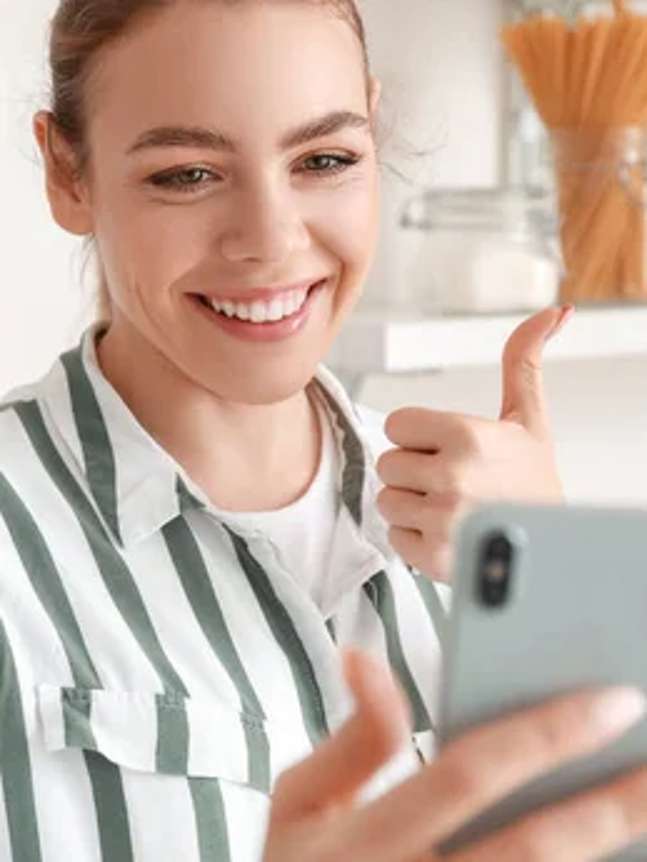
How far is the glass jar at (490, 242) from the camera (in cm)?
169.6
